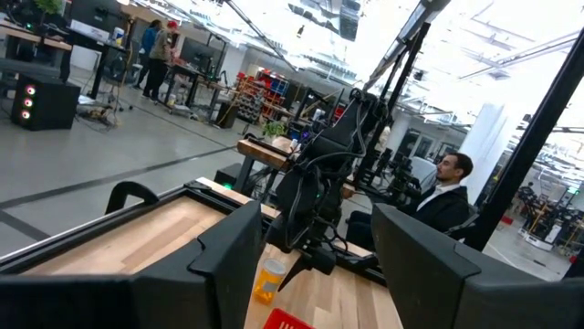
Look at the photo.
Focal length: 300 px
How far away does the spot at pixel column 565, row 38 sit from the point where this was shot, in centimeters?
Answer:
About 347.2 cm.
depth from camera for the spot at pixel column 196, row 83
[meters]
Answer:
About 5.312 m.
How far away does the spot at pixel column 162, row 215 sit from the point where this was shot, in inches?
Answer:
About 26.4 in.
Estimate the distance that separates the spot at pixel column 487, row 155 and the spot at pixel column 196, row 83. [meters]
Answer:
About 4.779 m.
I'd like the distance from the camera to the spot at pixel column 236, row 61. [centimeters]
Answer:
About 543.6 cm.
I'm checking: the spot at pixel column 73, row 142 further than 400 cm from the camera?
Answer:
No.
